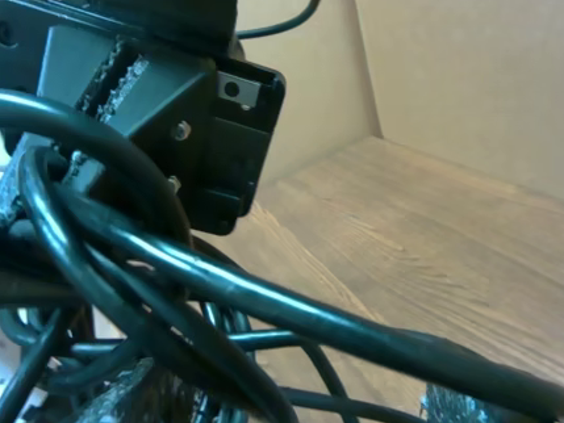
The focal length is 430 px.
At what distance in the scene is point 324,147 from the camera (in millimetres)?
1138

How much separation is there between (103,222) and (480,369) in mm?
72

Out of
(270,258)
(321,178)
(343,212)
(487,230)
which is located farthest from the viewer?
(321,178)

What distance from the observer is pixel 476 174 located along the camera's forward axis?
82.4 cm

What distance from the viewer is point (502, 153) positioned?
2.448 ft

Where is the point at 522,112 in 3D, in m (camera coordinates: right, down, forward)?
(0.400, -0.165, 0.671)

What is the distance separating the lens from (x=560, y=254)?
57.4cm

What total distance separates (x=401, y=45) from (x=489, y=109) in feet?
0.864

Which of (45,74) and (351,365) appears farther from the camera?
(351,365)

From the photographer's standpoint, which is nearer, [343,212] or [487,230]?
[487,230]

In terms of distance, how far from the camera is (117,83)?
137 millimetres

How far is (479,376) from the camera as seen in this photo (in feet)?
0.215

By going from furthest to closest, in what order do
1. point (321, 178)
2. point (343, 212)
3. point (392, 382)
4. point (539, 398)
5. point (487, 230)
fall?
point (321, 178)
point (343, 212)
point (487, 230)
point (392, 382)
point (539, 398)

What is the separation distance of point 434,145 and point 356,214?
0.850 ft

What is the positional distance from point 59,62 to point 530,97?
27.89 inches

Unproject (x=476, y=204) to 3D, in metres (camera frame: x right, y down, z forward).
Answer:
(0.350, -0.013, 0.739)

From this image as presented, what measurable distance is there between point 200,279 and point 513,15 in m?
0.725

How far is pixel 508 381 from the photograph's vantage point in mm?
65

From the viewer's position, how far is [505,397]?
2.49 inches

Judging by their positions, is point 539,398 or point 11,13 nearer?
point 539,398

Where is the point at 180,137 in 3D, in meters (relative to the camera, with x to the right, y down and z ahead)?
(-0.034, -0.025, 0.148)

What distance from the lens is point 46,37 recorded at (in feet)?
0.482

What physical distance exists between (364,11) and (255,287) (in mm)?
1036
